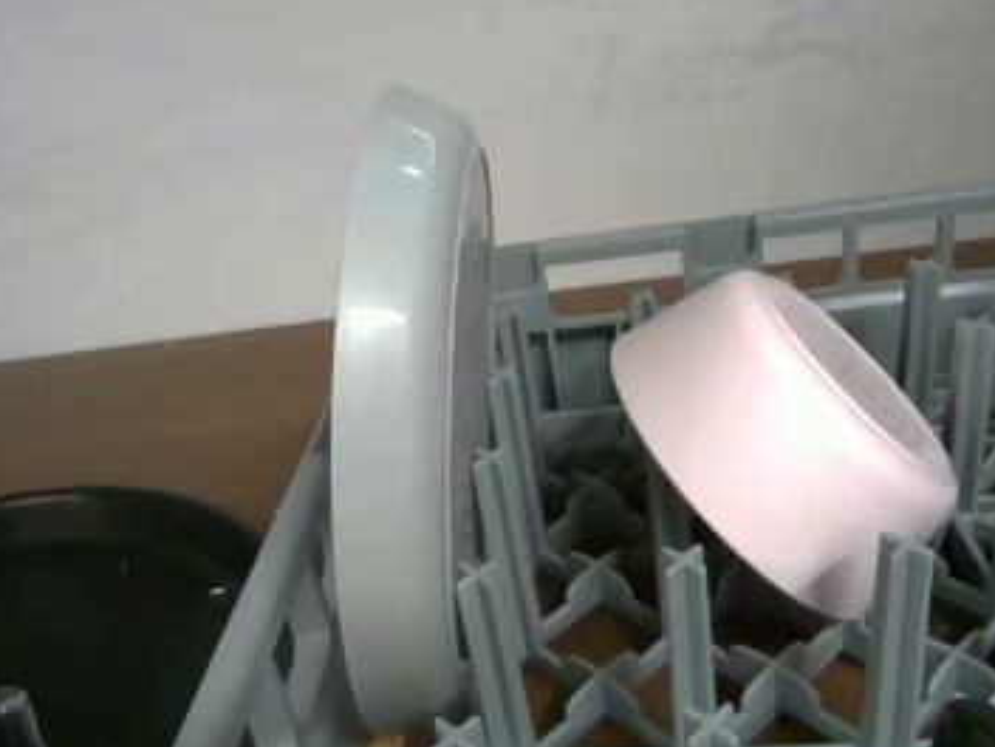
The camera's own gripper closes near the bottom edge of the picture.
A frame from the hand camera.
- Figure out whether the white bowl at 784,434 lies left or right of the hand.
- Pretty sure it's right.
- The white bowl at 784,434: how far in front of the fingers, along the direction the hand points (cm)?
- I'd say 15.8 centimeters.
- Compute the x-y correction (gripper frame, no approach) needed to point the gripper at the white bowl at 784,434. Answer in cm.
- Move 8.6 centimeters to the right and 4.2 centimeters down.
